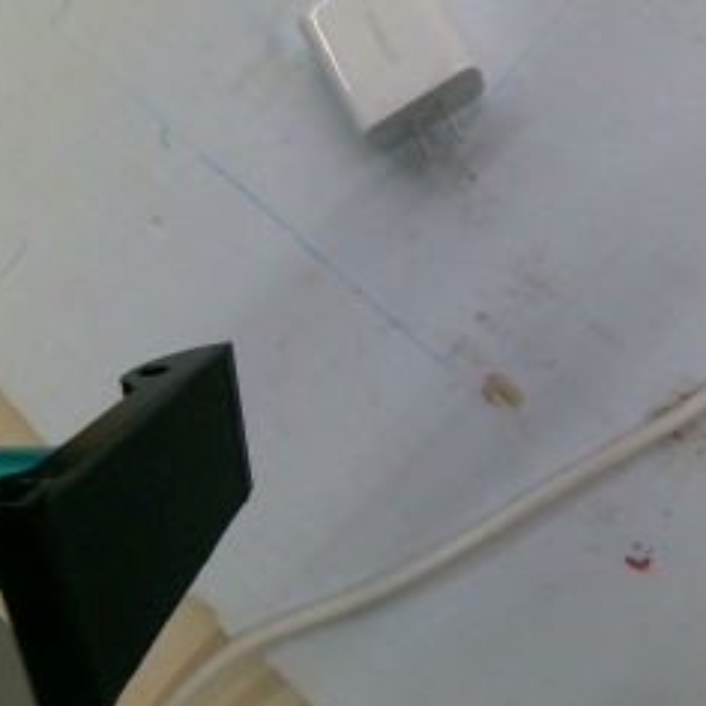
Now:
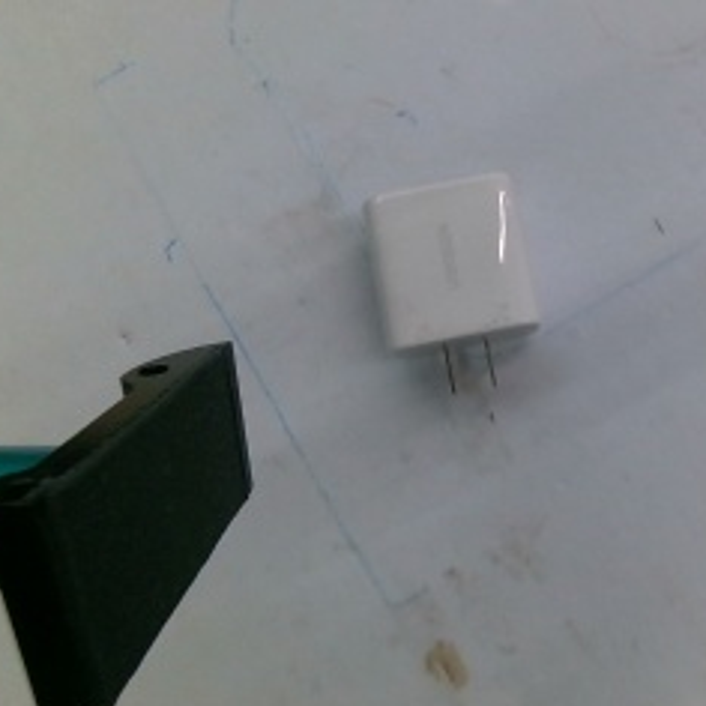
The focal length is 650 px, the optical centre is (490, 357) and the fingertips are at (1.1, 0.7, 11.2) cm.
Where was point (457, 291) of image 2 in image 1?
[398, 63]
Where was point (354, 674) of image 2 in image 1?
[430, 423]
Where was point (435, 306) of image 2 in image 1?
[384, 83]
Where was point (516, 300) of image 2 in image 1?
[450, 52]
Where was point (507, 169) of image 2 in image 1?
out of view
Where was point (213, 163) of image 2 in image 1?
[172, 52]
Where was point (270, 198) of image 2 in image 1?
[228, 63]
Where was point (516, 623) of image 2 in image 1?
[548, 340]
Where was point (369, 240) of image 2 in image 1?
[318, 61]
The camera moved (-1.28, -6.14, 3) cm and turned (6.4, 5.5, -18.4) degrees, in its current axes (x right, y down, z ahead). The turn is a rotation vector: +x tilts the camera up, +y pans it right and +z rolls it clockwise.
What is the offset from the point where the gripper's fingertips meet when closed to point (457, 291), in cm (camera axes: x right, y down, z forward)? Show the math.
In image 1: (398, 63)
Lens distortion: small
With the camera's turn undone = (398, 63) rotated by (-6.4, -5.5, 18.4) degrees = (424, 120)
Shift in y = 120 - 291 = -171 px
Pixels from centre = 120 - 357 = -237 px
Depth = (focal length * move down - pixels from centre * move ahead) / shift = (650 * (-6.14) - (-237) * 3) / (-171) = (-3991 - (-711)) / (-171) = -3280 / (-171) = 19.2 cm
Right of the camera = (x - centre x) * depth / focal length = (457 - 490) * 19.2 / 650 = -1.0 cm
Down from the camera = (y - centre y) * depth / focal length = (291 - 357) * 19.2 / 650 = -1.9 cm
Offset = (right, down, depth) - fingertips = (-1.0, -1.9, 19.2) - (1.1, 0.7, 11.2) = (-2.1, -2.6, 8.0) cm
Between the fingers? no
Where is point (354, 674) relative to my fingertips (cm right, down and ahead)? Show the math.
In image 1: (430, 423)
Lens distortion: small
With the camera's turn undone = (430, 423) rotated by (-6.4, -5.5, 18.4) degrees = (336, 464)
Shift in y = 464 - 674 = -210 px
Pixels from centre = 464 - 357 = 107 px
Depth = (focal length * move down - pixels from centre * move ahead) / shift = (650 * (-6.14) - 107 * 3) / (-210) = (-3991 - 321) / (-210) = -4312 / (-210) = 20.5 cm
Right of the camera = (x - centre x) * depth / focal length = (354 - 490) * 20.5 / 650 = -4.3 cm
Down from the camera = (y - centre y) * depth / focal length = (674 - 357) * 20.5 / 650 = 10.0 cm
Offset = (right, down, depth) - fingertips = (-4.3, 10.0, 20.5) - (1.1, 0.7, 11.2) = (-5.4, 9.3, 9.3) cm
Between the fingers? no
